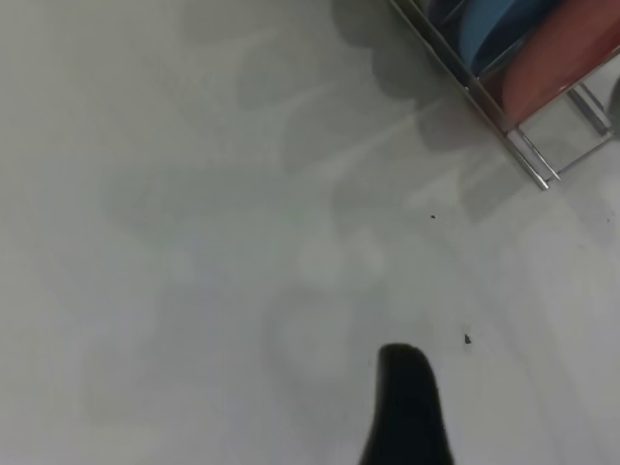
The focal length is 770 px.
depth from camera for the point at 366,279
A: 0.217 metres B: 1.014 metres C: 0.606 metres D: 0.362 metres
D
Distance of the point at 30,241 relative to the point at 366,279?
A: 0.151 metres B: 0.299 metres
A
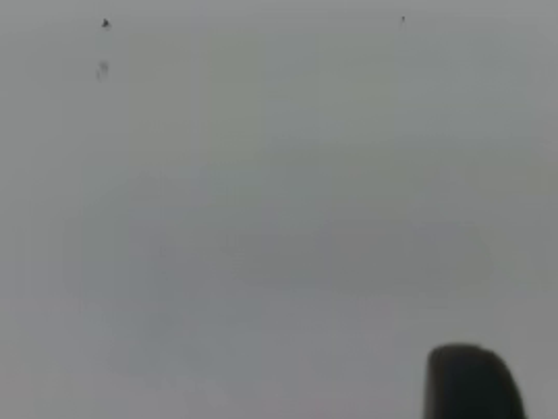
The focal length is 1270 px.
depth from camera for the point at 332,287
A: 0.454 metres B: 0.879 metres
A
Distance of the point at 519,272 relative to the point at 243,185?
A: 0.105 metres B: 0.169 metres
A
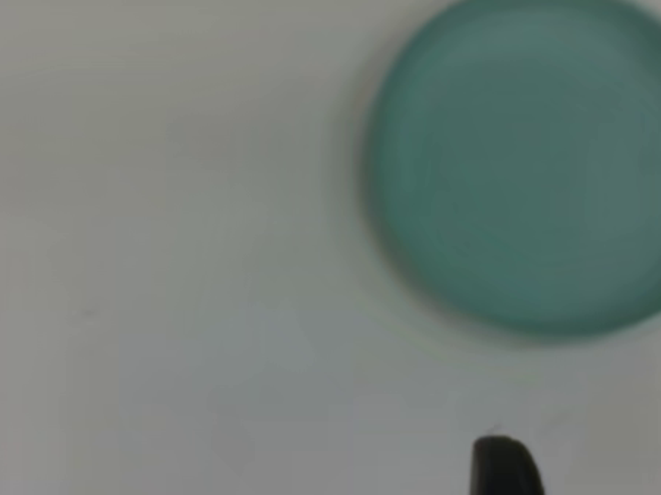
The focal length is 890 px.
depth from camera for the point at 134,182
A: 0.755 metres B: 1.176 metres C: 0.485 metres D: 1.831 metres
C
Distance of the point at 134,182 relative to the point at 145,150?
A: 0.009 metres B: 0.019 metres
B
